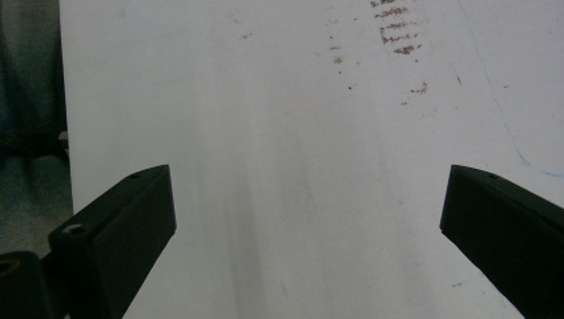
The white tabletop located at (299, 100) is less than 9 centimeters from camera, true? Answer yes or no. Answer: no
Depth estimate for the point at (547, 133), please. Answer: 21.7 centimeters
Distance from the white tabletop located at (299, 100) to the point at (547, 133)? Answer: 19.0 centimeters
